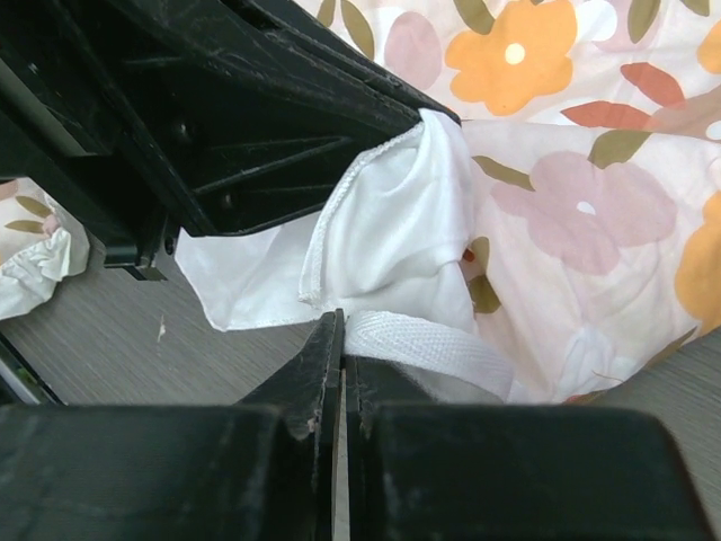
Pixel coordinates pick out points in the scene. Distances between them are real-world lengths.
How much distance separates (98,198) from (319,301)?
65 mm

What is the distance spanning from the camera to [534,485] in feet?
0.10

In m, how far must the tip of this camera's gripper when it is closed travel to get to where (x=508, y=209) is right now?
0.07

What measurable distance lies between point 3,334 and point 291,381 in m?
0.49

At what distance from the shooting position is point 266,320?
7.57 inches

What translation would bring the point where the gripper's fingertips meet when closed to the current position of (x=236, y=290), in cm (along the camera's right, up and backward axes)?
(-4.6, 0.9, -5.1)

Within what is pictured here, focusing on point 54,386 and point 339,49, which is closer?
point 339,49

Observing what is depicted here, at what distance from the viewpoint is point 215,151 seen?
0.457 feet

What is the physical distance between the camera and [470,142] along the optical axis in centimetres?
20.9

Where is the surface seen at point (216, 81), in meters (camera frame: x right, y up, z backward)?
(-0.035, 0.047, -0.119)

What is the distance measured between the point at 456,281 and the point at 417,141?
40 mm

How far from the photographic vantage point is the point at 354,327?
0.12 m

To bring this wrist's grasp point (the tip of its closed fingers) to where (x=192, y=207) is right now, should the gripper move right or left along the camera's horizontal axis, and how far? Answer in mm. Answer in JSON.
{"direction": "left", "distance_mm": 43}

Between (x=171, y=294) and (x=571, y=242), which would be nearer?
(x=571, y=242)

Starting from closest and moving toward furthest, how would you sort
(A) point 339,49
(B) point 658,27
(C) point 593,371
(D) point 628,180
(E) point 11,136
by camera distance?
(E) point 11,136 → (A) point 339,49 → (C) point 593,371 → (D) point 628,180 → (B) point 658,27

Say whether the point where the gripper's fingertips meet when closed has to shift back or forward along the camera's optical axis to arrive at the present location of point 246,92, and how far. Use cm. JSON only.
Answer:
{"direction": "back", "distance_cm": 2.7}

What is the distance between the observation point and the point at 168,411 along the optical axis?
0.03 m

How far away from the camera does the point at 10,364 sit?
44.0 cm

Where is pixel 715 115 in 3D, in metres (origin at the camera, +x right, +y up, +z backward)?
(0.149, 0.065, -0.204)

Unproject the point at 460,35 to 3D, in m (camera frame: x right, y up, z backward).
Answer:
(0.060, 0.142, -0.293)

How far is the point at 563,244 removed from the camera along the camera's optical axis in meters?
0.16

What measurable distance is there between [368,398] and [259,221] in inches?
3.38

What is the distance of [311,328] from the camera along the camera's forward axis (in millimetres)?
372

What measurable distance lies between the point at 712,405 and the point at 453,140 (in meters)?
0.26

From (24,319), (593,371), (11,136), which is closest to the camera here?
(11,136)

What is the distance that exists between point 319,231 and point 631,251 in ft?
0.34

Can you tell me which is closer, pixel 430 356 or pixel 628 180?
pixel 430 356
